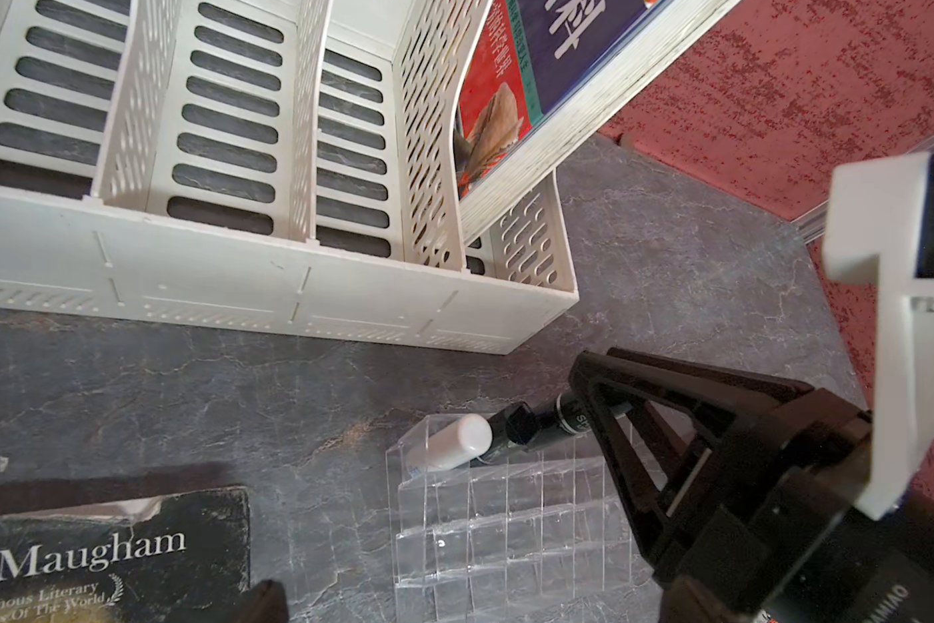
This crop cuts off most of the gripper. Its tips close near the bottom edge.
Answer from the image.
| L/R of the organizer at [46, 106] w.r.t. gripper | Left. |
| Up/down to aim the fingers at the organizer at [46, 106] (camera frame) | Up. |
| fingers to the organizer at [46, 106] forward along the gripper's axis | 221 mm. |
